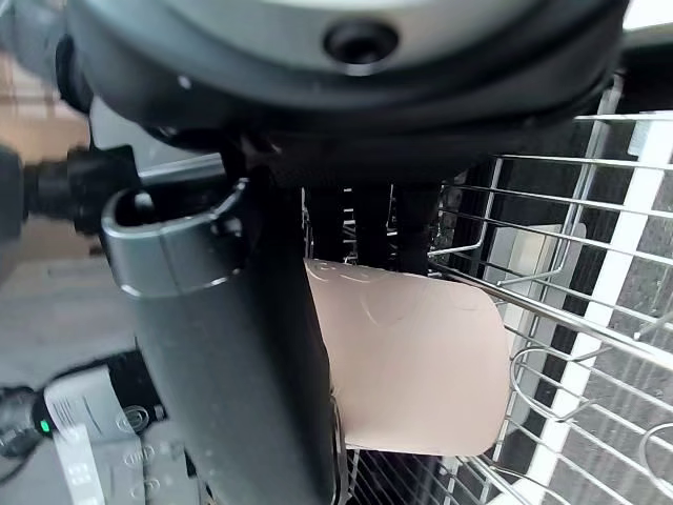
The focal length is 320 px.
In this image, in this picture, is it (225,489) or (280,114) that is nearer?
(280,114)

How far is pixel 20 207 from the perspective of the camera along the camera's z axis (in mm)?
127

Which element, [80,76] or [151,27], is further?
[80,76]

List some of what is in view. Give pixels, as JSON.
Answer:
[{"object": "cup", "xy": [421, 359]}]

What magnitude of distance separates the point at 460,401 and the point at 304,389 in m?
0.07

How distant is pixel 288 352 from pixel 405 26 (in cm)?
5.9

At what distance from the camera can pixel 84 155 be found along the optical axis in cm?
12.2

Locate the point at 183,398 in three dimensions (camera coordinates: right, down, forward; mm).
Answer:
(-30, 27, 62)

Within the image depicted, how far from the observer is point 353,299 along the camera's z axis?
0.352ft

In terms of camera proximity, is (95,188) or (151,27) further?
(95,188)

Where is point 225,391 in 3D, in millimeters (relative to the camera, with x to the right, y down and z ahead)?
(-22, 25, 62)

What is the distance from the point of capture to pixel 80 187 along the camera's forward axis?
0.12 metres

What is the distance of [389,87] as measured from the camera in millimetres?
50

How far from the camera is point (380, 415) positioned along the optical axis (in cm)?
10.4

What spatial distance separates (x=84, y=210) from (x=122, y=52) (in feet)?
0.36

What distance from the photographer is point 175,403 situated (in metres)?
0.06

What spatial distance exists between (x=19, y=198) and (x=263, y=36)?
14.4cm

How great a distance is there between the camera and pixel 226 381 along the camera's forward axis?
0.06m
